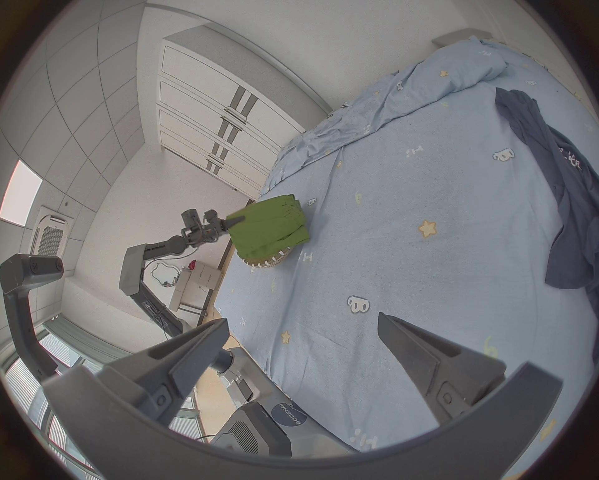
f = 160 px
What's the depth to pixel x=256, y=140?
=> It's 143 centimeters away.
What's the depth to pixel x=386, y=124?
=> It's 48 centimeters away.
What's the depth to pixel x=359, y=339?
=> It's 27 centimeters away.
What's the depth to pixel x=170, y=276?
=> It's 279 centimeters away.
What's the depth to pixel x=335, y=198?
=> It's 52 centimeters away.
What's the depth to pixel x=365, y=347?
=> It's 25 centimeters away.
